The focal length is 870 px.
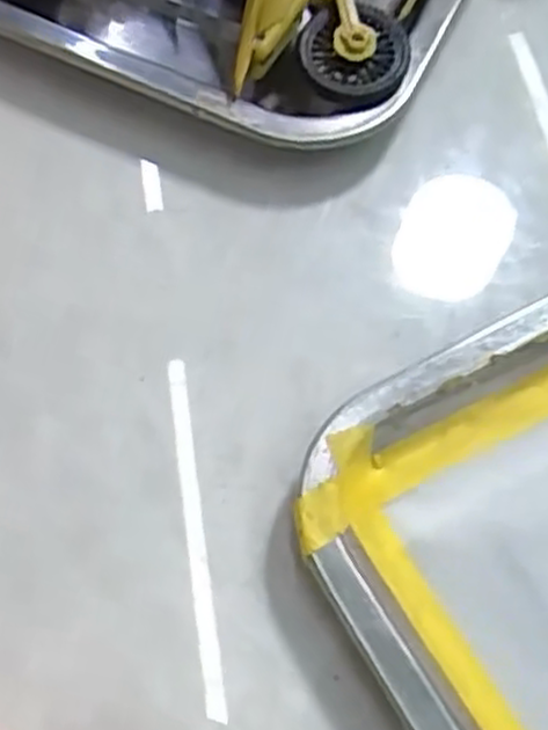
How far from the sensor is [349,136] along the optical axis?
0.309m

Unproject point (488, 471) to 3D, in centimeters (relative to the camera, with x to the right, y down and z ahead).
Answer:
(6.4, 3.3, 27.4)

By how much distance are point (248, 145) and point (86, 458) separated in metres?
0.124

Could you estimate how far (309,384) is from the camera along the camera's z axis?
287 millimetres

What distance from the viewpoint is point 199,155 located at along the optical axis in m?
0.311

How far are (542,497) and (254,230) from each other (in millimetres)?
128

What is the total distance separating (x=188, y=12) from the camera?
1.132ft

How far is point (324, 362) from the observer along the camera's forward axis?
0.959 feet

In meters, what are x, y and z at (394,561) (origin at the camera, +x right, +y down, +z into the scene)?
(0.035, 0.058, 0.257)

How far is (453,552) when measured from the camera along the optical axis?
0.262 m

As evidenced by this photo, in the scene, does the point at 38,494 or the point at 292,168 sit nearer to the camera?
the point at 38,494

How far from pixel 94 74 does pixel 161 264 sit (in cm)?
7.5

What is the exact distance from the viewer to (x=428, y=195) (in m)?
0.314

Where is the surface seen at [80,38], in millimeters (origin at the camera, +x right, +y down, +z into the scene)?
(-69, -115, 310)

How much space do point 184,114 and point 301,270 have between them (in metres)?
0.069

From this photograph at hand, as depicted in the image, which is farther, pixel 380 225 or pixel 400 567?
pixel 380 225

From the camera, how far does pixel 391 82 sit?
311mm

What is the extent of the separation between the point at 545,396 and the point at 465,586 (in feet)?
0.221

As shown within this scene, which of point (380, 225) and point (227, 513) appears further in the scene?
point (380, 225)

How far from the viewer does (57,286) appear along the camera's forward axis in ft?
0.966

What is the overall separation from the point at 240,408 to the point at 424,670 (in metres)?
0.095
